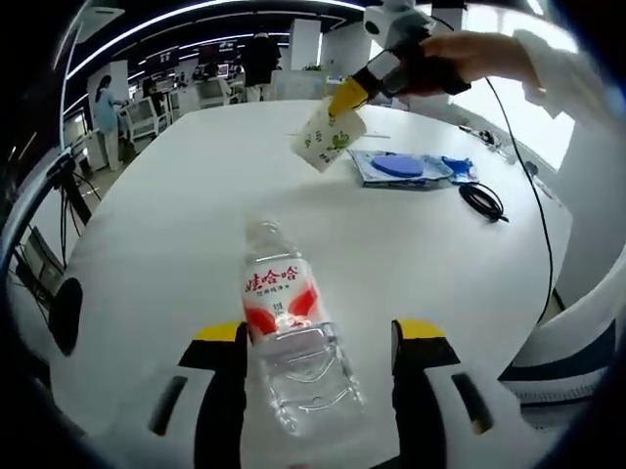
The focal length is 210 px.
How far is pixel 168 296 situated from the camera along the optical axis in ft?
0.50

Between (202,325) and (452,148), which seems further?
(452,148)

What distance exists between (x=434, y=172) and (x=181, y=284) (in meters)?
0.44

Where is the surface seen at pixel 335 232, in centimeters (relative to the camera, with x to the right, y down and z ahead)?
(1.8, 0.0, 23.2)

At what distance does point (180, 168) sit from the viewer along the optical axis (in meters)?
0.32

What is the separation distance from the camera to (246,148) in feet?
1.28

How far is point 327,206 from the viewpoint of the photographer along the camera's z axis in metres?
0.27

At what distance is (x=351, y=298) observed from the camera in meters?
0.17

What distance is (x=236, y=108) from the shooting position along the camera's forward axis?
2.348 ft

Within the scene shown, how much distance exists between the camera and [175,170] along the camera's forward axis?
31.7 cm

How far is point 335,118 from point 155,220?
0.883ft

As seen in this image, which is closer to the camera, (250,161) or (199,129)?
(250,161)

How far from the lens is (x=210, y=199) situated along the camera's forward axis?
0.26m

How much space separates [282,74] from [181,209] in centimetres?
160.5

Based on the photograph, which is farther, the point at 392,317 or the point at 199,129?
the point at 199,129

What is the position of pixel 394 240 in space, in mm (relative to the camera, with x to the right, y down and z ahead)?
(88, 10, 231)

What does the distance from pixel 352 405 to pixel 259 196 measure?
257 millimetres

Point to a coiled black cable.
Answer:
[486, 202]

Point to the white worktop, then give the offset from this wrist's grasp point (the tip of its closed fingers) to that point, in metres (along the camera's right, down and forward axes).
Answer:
(176, 215), offset (-0.191, -0.073, 0.105)
